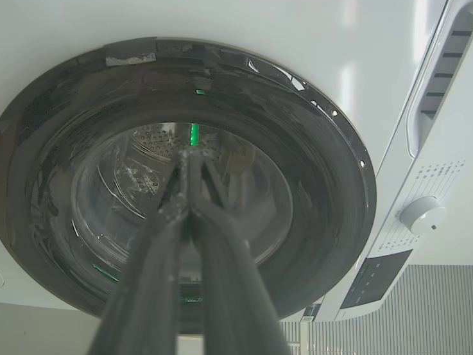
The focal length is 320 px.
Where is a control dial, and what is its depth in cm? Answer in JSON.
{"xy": [423, 216], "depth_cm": 44.1}
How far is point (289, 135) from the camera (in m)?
0.32
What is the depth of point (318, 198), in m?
0.38
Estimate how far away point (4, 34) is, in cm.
31.9
